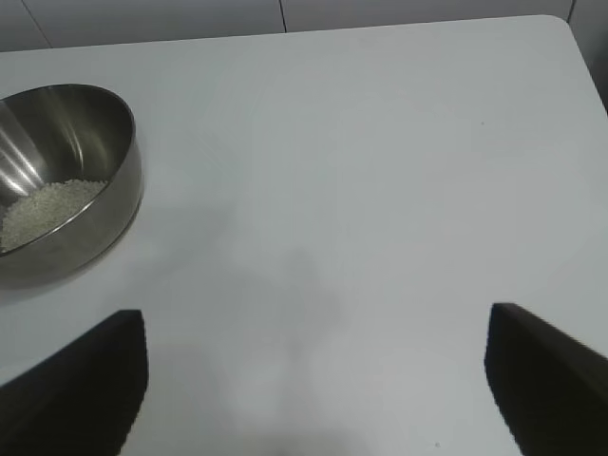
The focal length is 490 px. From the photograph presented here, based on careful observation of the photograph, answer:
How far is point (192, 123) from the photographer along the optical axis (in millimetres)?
555

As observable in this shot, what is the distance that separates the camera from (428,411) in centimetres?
32.5

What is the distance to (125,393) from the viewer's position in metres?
0.110

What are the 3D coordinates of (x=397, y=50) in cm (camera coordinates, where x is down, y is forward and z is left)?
(-20.6, 60.6, -11.2)

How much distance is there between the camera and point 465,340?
1.164ft

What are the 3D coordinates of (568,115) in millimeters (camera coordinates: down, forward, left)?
(-103, 497, -264)

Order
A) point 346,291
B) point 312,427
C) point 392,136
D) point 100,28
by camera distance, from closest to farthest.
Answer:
point 312,427
point 346,291
point 392,136
point 100,28

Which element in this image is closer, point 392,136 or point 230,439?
point 230,439

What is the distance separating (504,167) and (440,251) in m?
0.118

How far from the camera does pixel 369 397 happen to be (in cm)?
33.5

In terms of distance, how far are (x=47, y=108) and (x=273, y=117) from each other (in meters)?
0.228

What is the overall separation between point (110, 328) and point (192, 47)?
623 mm

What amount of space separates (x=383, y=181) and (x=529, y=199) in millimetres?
129

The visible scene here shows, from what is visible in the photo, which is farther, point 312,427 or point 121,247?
point 121,247

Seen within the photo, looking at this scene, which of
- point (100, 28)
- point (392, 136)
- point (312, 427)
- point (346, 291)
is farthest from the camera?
point (100, 28)

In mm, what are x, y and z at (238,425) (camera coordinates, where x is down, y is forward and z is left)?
(140, 331, 46)

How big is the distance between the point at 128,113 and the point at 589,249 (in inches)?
16.00

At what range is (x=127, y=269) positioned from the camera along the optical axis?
427mm

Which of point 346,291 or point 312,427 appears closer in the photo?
point 312,427

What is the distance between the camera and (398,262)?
0.404 metres

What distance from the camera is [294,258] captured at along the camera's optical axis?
0.417 m

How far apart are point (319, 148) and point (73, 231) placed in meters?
0.246

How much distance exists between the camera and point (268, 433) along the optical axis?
1.067 ft
